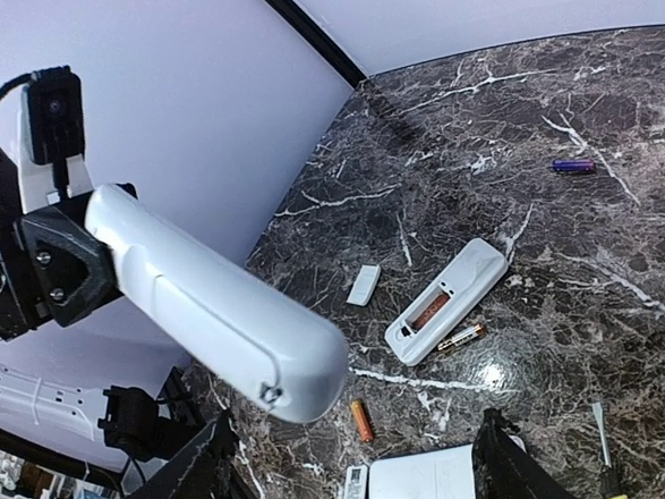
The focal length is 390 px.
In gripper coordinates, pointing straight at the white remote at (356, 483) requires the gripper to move down.
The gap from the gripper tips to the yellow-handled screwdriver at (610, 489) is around 202 mm.
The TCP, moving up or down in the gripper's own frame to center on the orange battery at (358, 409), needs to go 203 mm down.
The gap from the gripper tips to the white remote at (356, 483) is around 267 mm.
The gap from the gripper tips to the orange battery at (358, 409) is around 275 mm.
